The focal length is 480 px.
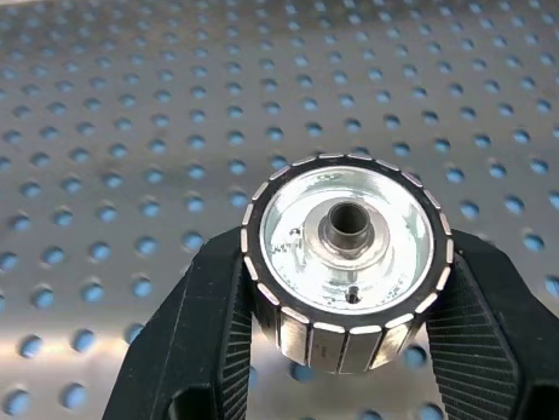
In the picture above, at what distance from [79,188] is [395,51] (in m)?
0.15

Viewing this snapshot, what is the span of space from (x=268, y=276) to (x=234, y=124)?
0.13 meters

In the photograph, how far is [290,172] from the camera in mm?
92

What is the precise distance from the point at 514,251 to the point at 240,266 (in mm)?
111

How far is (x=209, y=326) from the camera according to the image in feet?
0.22

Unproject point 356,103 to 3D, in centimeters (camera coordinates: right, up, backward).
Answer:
(3.3, 4.5, -20.1)

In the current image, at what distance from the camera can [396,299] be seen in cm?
7.7

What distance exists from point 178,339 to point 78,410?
0.281 ft

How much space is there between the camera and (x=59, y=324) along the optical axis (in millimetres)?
148

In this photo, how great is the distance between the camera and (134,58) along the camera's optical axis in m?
0.23

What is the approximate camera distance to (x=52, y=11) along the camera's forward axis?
0.26m

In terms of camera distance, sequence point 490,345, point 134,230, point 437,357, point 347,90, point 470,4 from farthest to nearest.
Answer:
point 470,4 → point 347,90 → point 134,230 → point 437,357 → point 490,345

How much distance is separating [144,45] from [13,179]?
3.68 inches

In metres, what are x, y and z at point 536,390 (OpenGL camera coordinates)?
(0.032, -0.022, -0.060)

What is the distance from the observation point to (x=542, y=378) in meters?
0.06

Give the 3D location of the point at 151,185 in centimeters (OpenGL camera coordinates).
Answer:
(-4.8, 0.9, -17.9)

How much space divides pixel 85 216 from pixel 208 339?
0.12 meters

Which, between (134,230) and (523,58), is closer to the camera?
(134,230)

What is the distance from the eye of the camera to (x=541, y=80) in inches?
8.02

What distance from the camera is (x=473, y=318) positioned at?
0.243ft

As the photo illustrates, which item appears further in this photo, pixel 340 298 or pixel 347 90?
pixel 347 90

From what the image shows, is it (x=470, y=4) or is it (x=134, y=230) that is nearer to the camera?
(x=134, y=230)

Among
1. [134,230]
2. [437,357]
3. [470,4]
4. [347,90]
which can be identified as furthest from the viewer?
[470,4]
